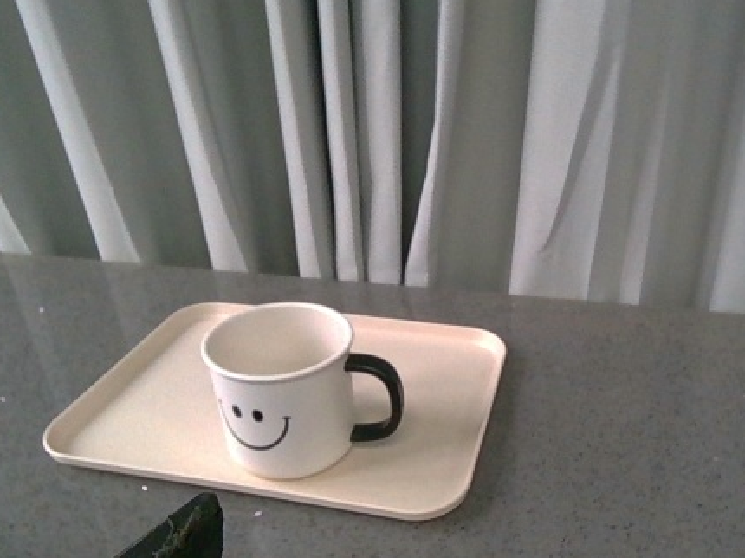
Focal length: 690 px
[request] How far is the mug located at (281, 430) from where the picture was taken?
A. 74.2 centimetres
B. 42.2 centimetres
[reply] B. 42.2 centimetres
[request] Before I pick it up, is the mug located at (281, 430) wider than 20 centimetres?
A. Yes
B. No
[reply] B. No
